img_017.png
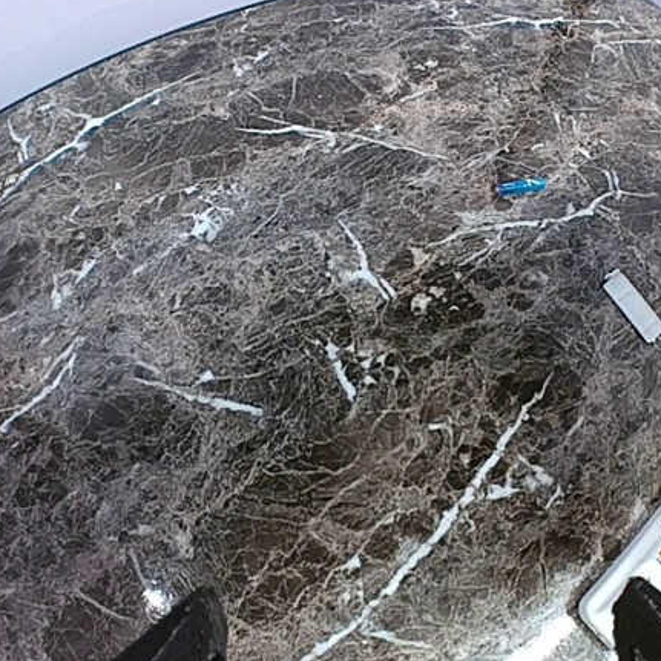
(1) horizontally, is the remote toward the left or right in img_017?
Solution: Right
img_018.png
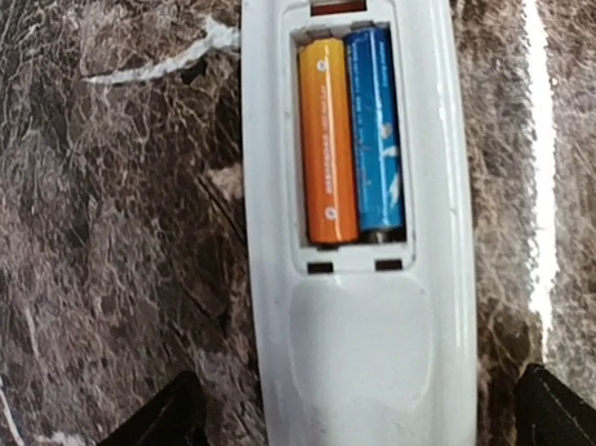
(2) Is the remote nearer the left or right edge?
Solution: Right
